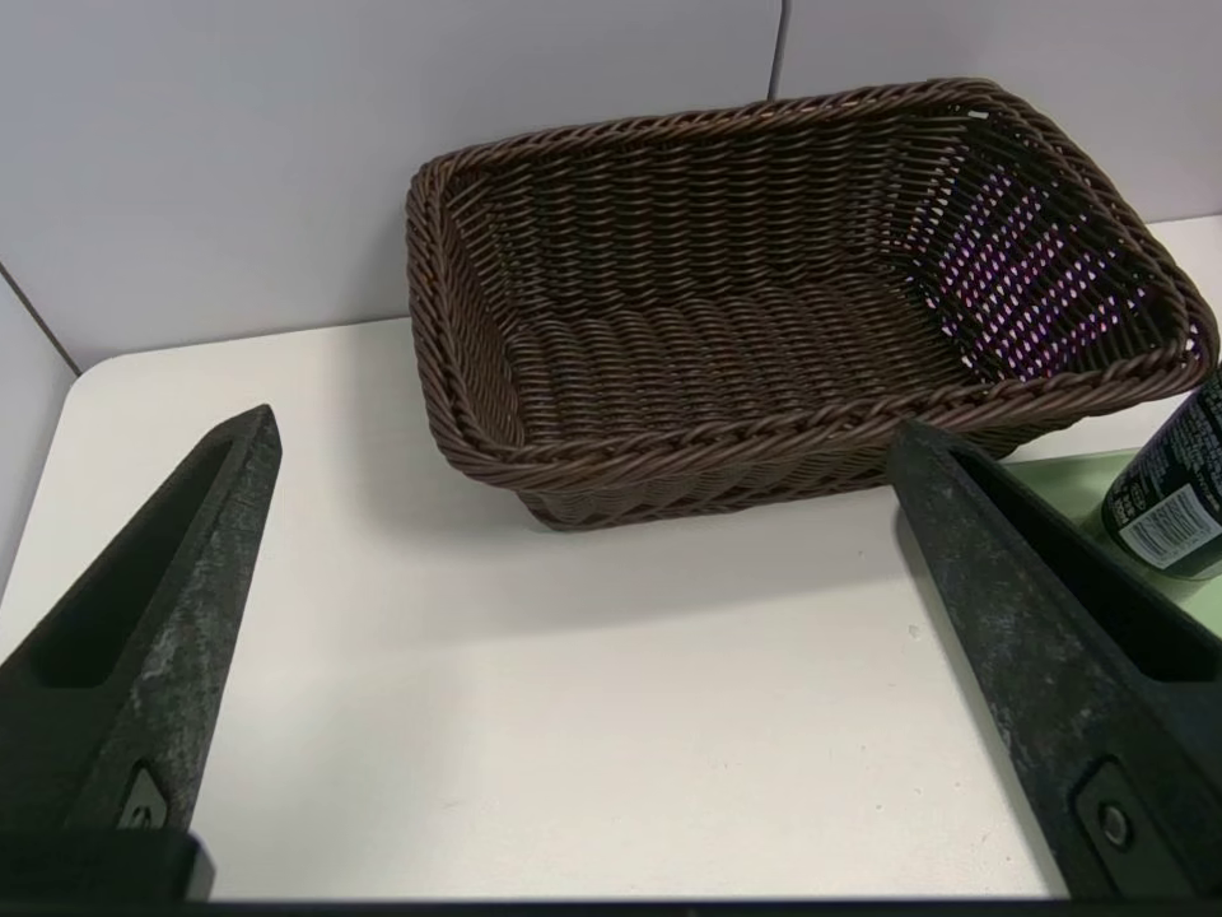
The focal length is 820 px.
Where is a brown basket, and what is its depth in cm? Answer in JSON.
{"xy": [726, 284], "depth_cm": 45.3}
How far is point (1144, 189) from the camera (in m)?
0.460
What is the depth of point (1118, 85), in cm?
41.0
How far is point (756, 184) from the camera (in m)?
0.414
